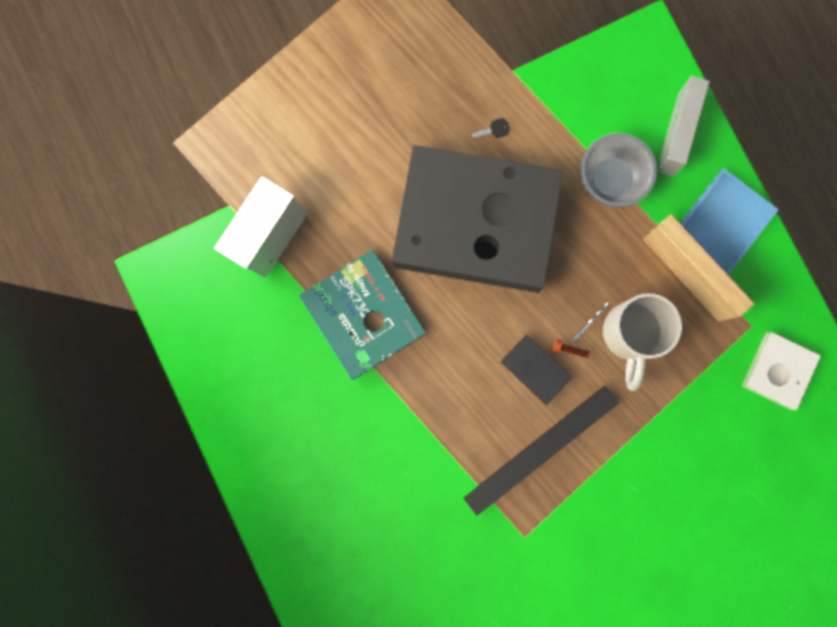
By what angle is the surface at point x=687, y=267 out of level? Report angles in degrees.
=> approximately 89 deg
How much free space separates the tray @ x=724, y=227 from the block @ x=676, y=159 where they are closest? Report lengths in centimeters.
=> approximately 4cm
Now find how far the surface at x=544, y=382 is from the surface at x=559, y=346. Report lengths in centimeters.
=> approximately 5cm
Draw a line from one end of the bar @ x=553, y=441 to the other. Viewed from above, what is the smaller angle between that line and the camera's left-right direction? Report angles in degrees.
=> approximately 38 deg
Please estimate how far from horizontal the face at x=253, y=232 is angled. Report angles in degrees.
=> approximately 0 deg
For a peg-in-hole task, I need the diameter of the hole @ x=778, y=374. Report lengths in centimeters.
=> approximately 3cm
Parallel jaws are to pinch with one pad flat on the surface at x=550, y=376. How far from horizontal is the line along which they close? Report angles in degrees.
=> approximately 90 deg
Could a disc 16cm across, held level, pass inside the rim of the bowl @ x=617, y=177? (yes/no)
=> no
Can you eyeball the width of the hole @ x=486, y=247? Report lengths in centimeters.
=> approximately 3cm
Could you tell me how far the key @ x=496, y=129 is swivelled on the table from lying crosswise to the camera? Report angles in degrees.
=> approximately 15 deg
